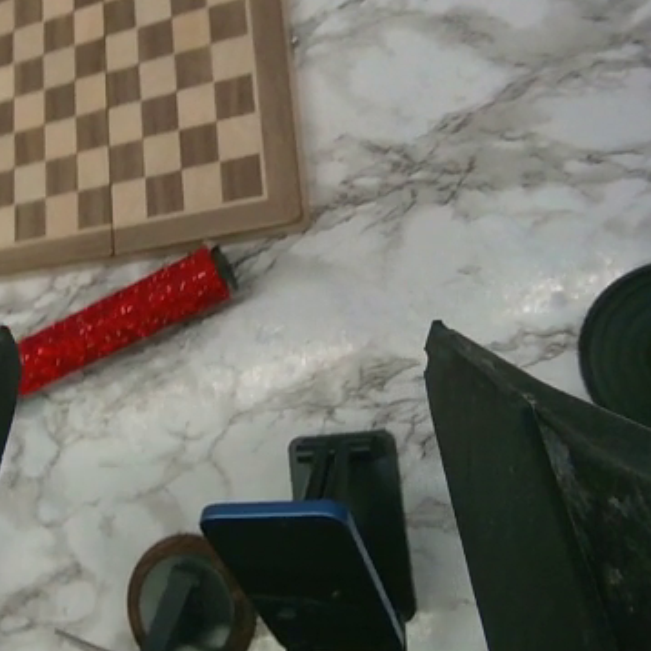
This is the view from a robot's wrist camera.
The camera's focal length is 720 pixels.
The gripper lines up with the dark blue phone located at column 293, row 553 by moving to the right.
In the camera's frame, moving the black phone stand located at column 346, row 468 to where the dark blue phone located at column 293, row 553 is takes 3.7 cm to the left, 1.1 cm down and 9.4 cm back.
